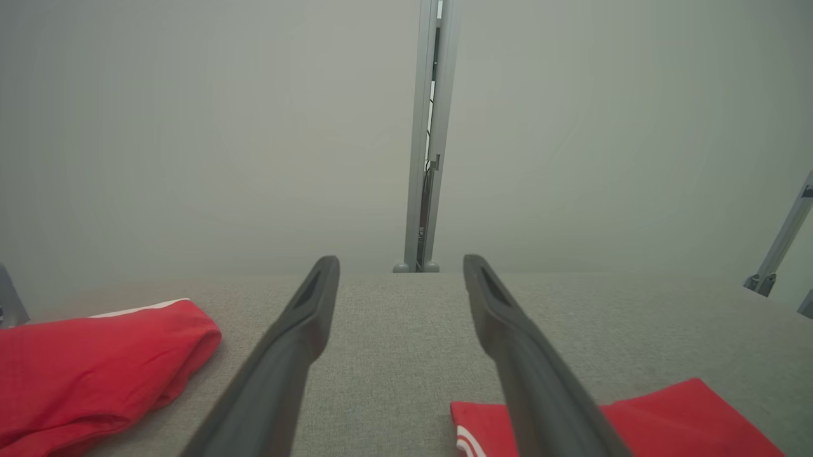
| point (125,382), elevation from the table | 0.04m |
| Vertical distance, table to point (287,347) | 0.16m |
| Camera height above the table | 0.21m |
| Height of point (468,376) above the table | 0.00m |
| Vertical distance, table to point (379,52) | 0.32m |
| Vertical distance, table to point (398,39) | 0.34m |
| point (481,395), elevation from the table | 0.00m |
